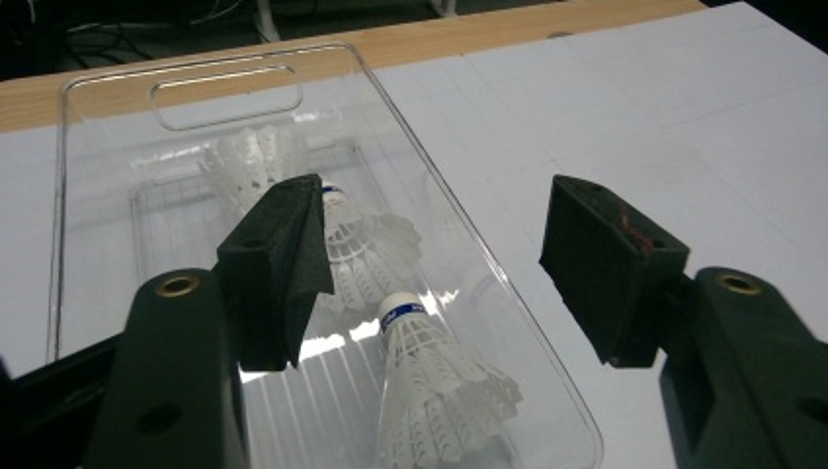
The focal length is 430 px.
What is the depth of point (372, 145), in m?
0.32
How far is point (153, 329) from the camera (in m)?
0.06
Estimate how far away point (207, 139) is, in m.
0.31
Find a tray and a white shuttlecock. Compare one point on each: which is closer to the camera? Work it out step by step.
Tray: at (147, 217), depth ≈ 26.1 cm
White shuttlecock: at (452, 397), depth ≈ 16.3 cm
Compare the depths: 16.3 < 26.1
Closer to the camera: white shuttlecock
